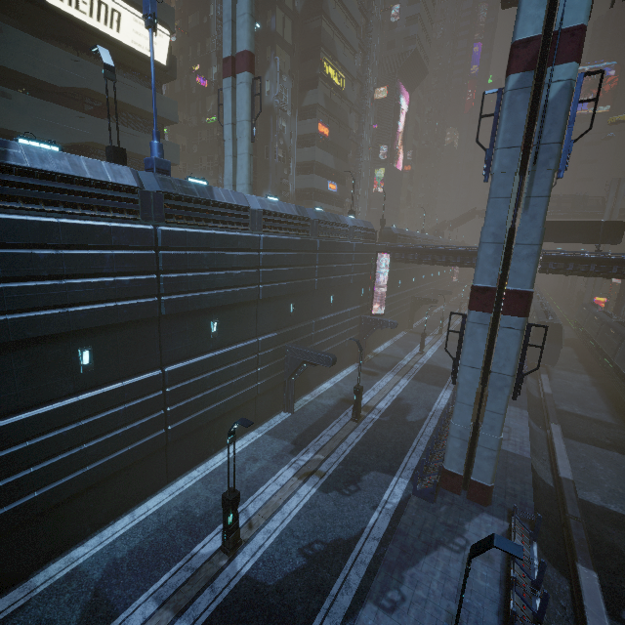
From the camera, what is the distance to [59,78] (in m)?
17.9

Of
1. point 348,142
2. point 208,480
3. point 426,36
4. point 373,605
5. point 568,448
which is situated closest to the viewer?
point 373,605

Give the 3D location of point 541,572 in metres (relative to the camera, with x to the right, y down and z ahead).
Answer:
(7.98, 9.07, 10.89)

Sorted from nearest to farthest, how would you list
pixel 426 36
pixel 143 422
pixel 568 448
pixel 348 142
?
1. pixel 143 422
2. pixel 568 448
3. pixel 348 142
4. pixel 426 36

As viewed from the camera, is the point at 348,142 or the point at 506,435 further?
the point at 348,142

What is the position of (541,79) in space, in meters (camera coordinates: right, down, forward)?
(8.50, -8.64, 11.59)

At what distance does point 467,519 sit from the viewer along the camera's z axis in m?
13.9

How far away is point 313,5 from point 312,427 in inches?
1691

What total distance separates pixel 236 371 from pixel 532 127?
17187mm

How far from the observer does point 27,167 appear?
9258mm

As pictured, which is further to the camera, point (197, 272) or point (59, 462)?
point (197, 272)

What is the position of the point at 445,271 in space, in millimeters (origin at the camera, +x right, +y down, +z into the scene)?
(28393, -8632, 66562)

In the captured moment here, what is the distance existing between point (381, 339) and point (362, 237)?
13.6 metres

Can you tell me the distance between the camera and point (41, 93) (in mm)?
18406

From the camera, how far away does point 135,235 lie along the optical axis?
11.6 meters

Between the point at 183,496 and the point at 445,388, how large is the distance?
21725 millimetres

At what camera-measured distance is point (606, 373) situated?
31.9 m

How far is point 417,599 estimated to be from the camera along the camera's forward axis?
34.8 ft

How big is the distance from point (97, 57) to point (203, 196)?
1548 cm

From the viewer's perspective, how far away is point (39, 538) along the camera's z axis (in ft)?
35.3

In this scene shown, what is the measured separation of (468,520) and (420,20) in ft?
236

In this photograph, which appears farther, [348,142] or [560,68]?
[348,142]

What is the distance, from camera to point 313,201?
37.8 meters
